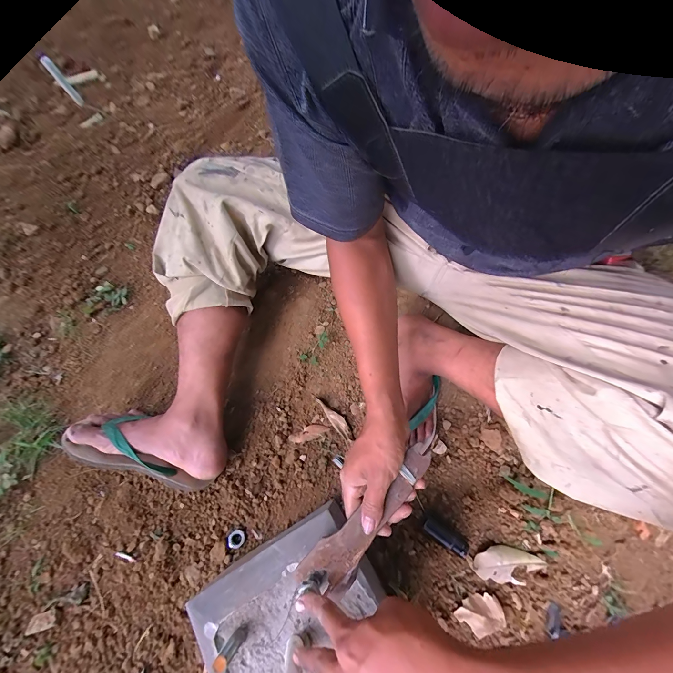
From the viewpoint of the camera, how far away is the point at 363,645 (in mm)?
237

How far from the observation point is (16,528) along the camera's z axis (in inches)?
20.14

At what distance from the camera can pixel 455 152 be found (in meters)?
0.178

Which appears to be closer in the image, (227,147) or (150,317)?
(150,317)

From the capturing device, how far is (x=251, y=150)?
760 millimetres

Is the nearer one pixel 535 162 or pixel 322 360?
pixel 535 162

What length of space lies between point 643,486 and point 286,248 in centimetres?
49.7

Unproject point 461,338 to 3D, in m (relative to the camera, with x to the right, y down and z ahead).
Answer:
(0.184, 0.002, 0.449)

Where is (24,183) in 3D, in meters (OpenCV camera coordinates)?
(-0.694, -0.340, 0.675)

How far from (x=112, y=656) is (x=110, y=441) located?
31.0 centimetres

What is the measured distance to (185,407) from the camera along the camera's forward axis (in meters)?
0.472

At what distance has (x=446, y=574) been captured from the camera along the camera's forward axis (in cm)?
47.1

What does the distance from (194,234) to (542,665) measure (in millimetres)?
560

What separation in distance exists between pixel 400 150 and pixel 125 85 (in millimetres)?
1055

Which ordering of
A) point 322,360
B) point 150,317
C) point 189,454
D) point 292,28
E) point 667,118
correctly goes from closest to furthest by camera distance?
1. point 667,118
2. point 292,28
3. point 189,454
4. point 322,360
5. point 150,317

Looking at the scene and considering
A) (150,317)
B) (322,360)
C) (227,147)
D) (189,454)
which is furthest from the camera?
(227,147)

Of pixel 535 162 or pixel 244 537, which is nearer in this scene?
pixel 535 162

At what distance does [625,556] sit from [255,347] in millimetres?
706

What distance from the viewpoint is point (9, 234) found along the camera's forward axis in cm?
67.2

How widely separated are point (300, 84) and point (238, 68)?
92.8 centimetres

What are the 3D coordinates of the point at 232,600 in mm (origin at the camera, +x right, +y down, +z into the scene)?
(-125, 318, 366)

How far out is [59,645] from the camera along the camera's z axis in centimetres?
45.4

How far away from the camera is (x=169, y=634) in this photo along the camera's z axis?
450mm
